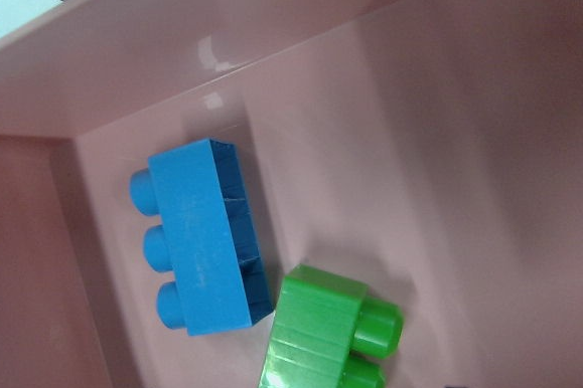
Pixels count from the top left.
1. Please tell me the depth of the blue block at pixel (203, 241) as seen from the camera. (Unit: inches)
~9.2 inches
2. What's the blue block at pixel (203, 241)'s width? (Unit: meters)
~0.059 meters
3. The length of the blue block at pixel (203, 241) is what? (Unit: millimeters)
~94 millimeters
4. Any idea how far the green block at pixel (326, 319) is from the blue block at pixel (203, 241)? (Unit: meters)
~0.071 meters
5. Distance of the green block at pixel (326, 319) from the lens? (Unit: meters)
~0.217 meters
